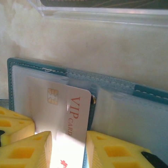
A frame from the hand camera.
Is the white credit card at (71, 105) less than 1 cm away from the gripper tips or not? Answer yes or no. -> no
